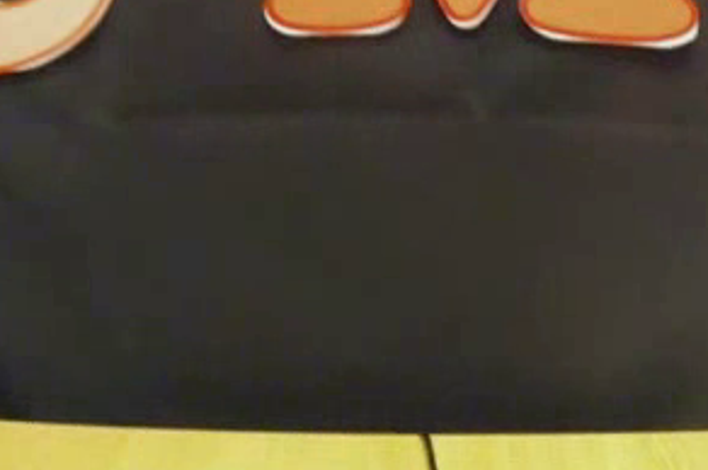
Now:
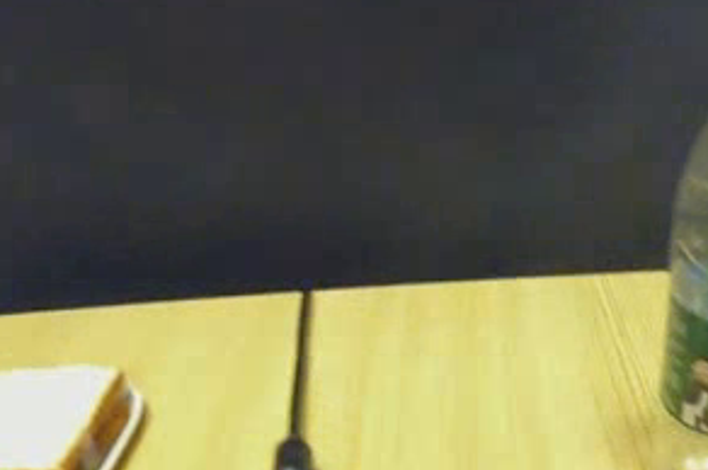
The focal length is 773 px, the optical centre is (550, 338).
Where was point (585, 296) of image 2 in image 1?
[649, 450]
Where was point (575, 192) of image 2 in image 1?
[639, 358]
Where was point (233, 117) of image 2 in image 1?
[368, 282]
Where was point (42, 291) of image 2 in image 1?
[165, 409]
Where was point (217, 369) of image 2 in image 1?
out of view
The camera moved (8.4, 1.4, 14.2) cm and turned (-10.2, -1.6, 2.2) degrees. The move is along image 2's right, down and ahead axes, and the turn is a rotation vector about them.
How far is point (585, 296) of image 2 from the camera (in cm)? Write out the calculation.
Match in image 1: (649, 450)
Lens distortion: too large to triangulate
Depth by eye ≈ 54.9 cm
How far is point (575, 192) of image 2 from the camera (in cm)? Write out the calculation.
Match in image 1: (639, 358)
Lens distortion: too large to triangulate
Depth by eye ≈ 58.1 cm
